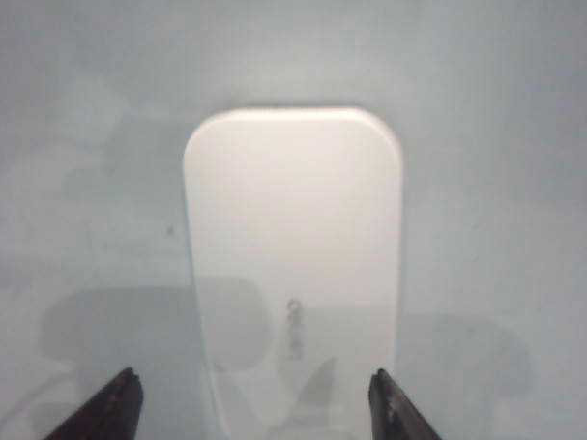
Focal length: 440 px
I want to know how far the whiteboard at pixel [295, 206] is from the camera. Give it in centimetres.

14.3

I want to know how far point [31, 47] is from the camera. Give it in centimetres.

14.2

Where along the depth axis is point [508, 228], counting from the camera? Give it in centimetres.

14.9

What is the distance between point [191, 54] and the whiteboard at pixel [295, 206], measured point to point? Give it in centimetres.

5.8

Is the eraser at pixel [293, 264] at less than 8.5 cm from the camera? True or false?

false

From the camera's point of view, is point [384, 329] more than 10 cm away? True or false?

true

